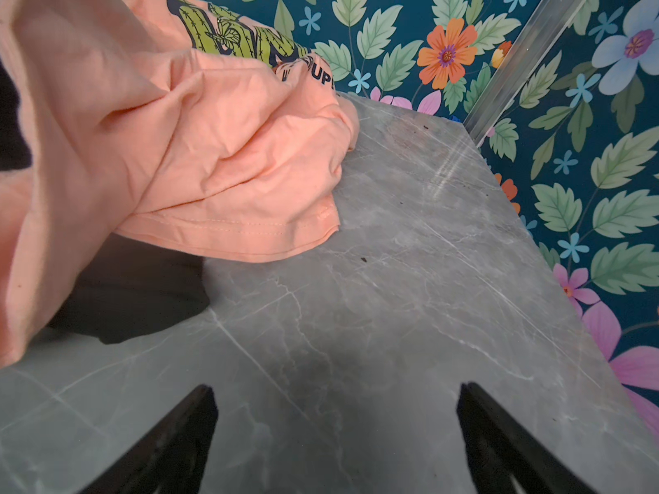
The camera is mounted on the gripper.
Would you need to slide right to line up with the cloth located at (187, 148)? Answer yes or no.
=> no
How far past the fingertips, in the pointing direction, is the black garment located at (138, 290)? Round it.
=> 6 cm
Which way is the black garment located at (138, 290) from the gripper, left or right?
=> left
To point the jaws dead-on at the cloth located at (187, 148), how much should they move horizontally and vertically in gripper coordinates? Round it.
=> left by 10 cm; up by 5 cm
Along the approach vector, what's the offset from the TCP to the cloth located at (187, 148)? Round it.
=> 13 cm
